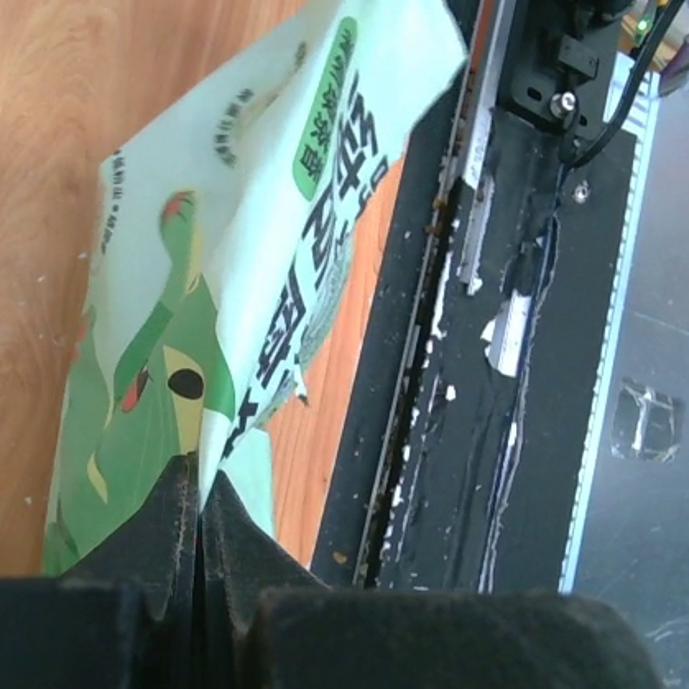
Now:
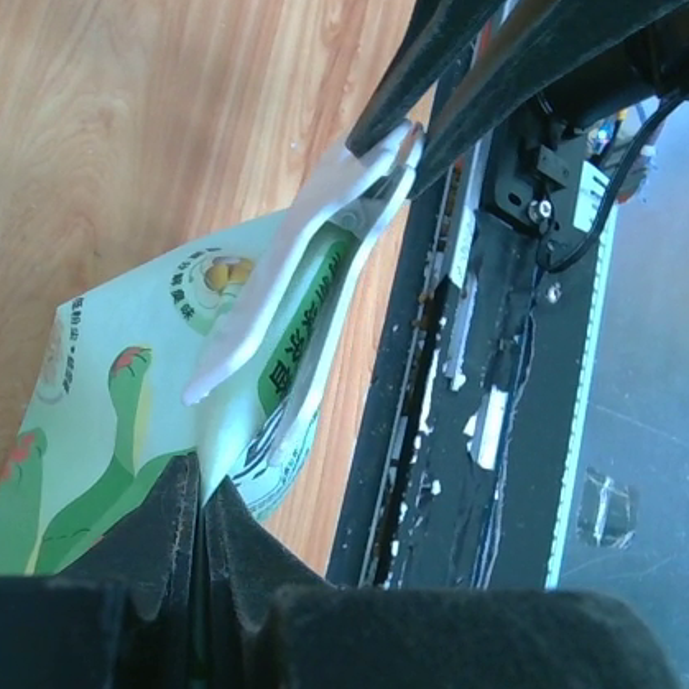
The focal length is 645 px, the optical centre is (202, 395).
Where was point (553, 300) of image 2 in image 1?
[580, 199]
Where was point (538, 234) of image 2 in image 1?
[562, 130]
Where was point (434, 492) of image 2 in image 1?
[449, 398]
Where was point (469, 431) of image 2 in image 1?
[487, 337]
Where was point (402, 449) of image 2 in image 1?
[414, 357]
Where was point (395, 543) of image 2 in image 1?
[407, 448]
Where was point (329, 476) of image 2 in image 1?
[333, 377]
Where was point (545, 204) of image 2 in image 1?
[568, 97]
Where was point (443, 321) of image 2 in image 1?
[456, 223]
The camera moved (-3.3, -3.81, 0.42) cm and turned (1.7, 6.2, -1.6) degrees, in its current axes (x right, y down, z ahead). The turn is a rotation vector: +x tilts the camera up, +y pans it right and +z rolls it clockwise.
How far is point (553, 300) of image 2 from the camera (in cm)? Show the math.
Same point in image 1: (580, 199)
Lens distortion: small
With the camera's turn undone = (580, 199) rotated by (-1.7, -6.2, 1.6) degrees = (494, 239)
Shift in y = 239 − 300 = -61 px
Pixels from centre = 239 − 395 = -156 px
Depth = (focal length × move down − pixels from centre × move ahead) / shift = (645 × (-3.81) − (-156) × 0.42) / (-61) = (-2457.45 − (-65.52)) / (-61) = -2391.93 / (-61) = 39.2 cm
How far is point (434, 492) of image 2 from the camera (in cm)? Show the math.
Same point in image 1: (449, 398)
Lens distortion: small
With the camera's turn undone = (449, 398) rotated by (-1.7, -6.2, 1.6) degrees = (372, 422)
Shift in y = 422 − 492 = -70 px
Pixels from centre = 422 − 395 = 27 px
Depth = (focal length × move down − pixels from centre × move ahead) / shift = (645 × (-3.81) − 27 × 0.42) / (-70) = (-2457.45 − 11.34) / (-70) = -2468.79 / (-70) = 35.3 cm
